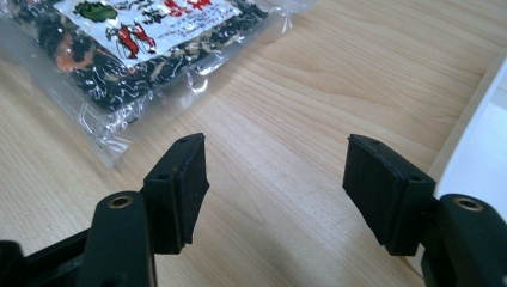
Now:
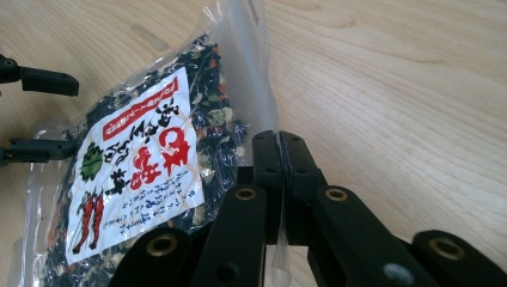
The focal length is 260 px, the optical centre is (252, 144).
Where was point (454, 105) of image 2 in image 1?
[383, 41]
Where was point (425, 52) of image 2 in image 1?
[364, 16]
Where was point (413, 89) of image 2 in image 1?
[359, 31]
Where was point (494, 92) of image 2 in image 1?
[402, 38]
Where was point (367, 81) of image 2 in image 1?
[331, 23]
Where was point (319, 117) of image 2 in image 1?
[300, 36]
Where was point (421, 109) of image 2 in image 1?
[365, 40]
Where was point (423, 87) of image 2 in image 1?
[365, 31]
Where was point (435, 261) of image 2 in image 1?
on the gripper
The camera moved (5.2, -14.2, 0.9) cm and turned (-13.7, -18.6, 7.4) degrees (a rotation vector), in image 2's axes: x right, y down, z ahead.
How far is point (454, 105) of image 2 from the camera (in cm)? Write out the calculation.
Same point in image 1: (383, 41)
Lens distortion: small
Corrected for the turn = (383, 41) rotated by (13.7, 18.6, -7.4) degrees = (527, -119)
Disparity in y = -119 − 105 = -224 px
Pixels from centre = -119 − 144 = -263 px
Depth = (focal length × move down − pixels from centre × move ahead) / disparity = (260 × (-14.2) − (-263) × 0.9) / (-224) = (-3692 − (-236.7)) / (-224) = -3455.3 / (-224) = 15.4 cm
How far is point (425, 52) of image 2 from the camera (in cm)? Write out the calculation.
Same point in image 1: (364, 16)
Lens distortion: small
Corrected for the turn = (364, 16) rotated by (13.7, 18.6, -7.4) degrees = (493, -151)
Disparity in y = -151 − 52 = -203 px
Pixels from centre = -151 − 144 = -295 px
Depth = (focal length × move down − pixels from centre × move ahead) / disparity = (260 × (-14.2) − (-295) × 0.9) / (-203) = (-3692 − (-265.5)) / (-203) = -3426.5 / (-203) = 16.9 cm
